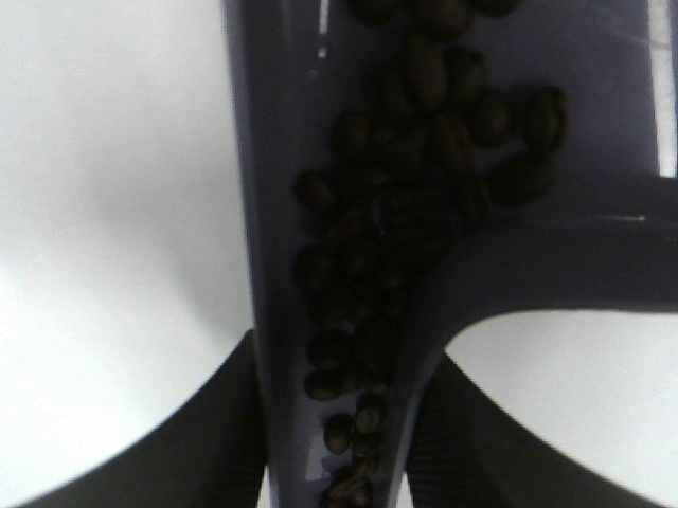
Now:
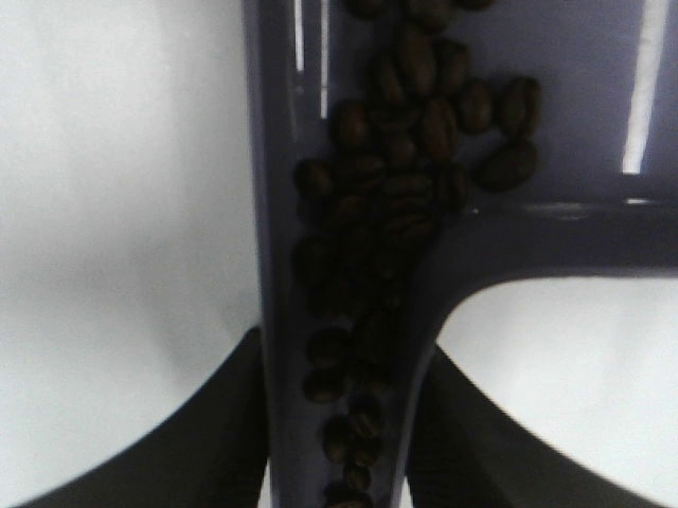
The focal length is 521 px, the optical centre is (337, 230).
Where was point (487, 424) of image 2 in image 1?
on the gripper
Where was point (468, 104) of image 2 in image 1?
moved
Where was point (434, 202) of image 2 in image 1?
moved
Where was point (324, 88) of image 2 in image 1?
moved
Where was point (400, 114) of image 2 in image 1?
moved
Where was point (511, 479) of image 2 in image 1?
on the gripper
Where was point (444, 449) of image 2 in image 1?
on the gripper
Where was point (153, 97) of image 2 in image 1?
out of view
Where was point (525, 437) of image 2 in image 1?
on the gripper
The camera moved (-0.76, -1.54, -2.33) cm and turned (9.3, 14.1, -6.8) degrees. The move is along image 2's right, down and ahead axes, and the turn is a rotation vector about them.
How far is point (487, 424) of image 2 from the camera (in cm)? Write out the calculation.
Same point in image 1: it moves with the camera, so can't triangulate
Estimated depth ≈ 8.0 cm
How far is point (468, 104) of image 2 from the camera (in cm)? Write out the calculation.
Same point in image 1: it moved, so can't triangulate
Estimated depth ≈ 10.6 cm
